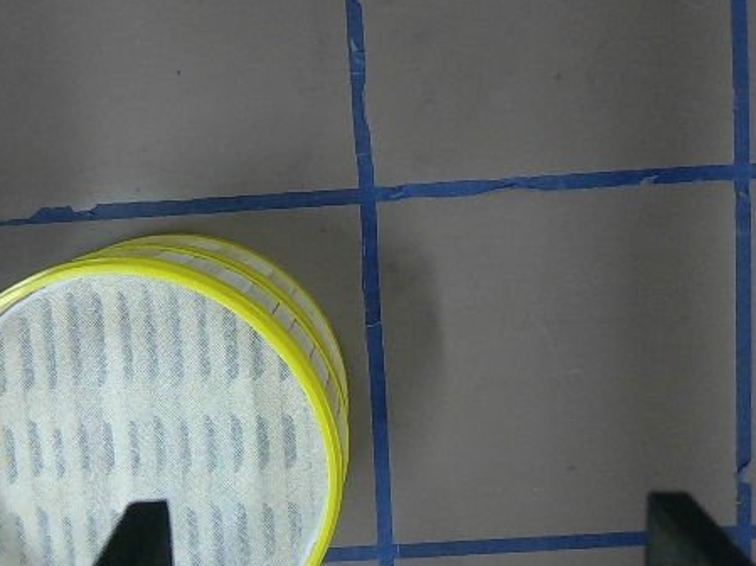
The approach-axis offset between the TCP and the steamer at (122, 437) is 25.9 cm.
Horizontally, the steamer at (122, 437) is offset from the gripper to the left.
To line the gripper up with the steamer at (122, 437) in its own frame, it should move 13.4 cm left and 8.3 cm down.
